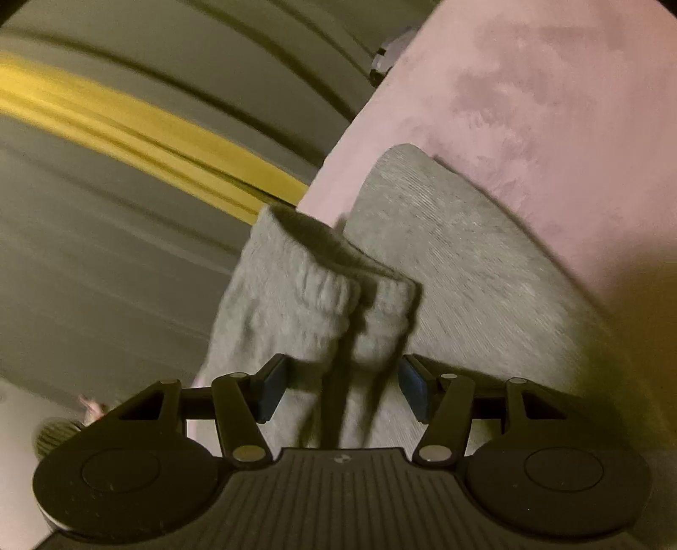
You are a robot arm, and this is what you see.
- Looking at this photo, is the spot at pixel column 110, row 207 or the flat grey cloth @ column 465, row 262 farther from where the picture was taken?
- The spot at pixel column 110, row 207 is farther.
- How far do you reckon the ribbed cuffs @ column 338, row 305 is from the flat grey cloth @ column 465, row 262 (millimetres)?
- ~59 millimetres
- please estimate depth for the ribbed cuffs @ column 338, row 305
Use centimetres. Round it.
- It's roughly 14 centimetres from the lens.
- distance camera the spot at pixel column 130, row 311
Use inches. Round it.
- Roughly 44 inches from the viewpoint.
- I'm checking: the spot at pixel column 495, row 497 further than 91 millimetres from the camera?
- Nope
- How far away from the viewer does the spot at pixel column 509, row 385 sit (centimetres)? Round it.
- Estimated at 8 centimetres.
